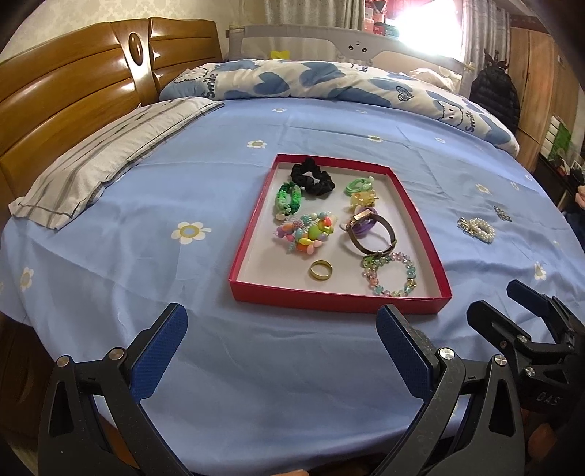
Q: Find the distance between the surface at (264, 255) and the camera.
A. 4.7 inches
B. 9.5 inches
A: B.
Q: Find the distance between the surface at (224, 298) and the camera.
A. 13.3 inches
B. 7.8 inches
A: B.
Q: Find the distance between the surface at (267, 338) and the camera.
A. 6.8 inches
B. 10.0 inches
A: A.
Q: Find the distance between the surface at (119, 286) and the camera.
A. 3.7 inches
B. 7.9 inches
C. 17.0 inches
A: B.
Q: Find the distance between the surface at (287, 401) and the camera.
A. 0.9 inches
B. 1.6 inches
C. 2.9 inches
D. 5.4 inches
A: D.
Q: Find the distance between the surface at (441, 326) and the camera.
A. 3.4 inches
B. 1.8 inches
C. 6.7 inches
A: C.
